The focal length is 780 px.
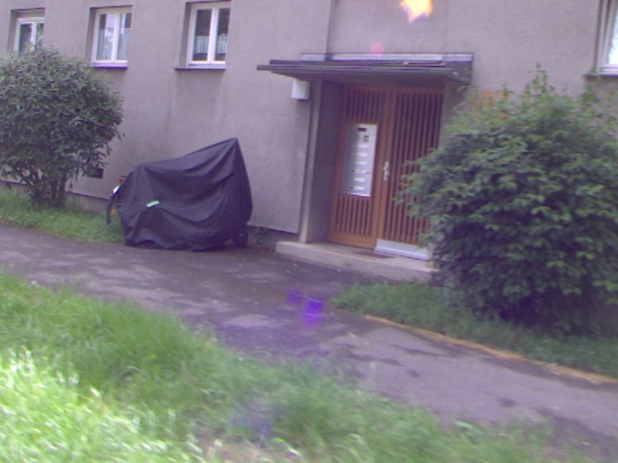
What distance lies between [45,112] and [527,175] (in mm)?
6936

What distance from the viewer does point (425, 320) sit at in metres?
6.72

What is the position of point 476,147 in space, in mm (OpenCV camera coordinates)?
(1389, -671, 6342)

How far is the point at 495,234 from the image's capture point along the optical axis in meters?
6.31

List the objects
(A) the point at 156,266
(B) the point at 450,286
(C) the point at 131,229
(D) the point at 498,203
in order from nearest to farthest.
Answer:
(D) the point at 498,203
(B) the point at 450,286
(A) the point at 156,266
(C) the point at 131,229

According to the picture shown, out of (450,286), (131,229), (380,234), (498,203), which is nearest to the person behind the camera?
(498,203)

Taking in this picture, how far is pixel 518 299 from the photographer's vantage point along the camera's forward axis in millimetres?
6572

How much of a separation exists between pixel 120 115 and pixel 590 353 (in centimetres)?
900

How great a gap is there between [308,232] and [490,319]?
3935mm

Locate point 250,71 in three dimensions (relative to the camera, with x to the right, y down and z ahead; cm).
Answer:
(-82, -219, 1095)

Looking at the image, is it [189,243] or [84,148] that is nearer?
[189,243]

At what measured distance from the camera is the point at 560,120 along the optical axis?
6.10 m

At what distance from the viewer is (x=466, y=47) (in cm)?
883

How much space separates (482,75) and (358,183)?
239 cm

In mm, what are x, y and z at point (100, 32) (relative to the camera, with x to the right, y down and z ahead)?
(-3631, -3349, 13450)

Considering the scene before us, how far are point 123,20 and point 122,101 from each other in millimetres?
2150

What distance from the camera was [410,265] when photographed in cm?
956

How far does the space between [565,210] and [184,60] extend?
7512 millimetres

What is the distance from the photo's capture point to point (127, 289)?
7008 millimetres

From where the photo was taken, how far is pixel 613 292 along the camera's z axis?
230 inches

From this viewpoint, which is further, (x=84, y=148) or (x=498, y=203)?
(x=84, y=148)

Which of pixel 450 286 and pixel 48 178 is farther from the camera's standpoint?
pixel 48 178

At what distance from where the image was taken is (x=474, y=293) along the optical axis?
6.91m
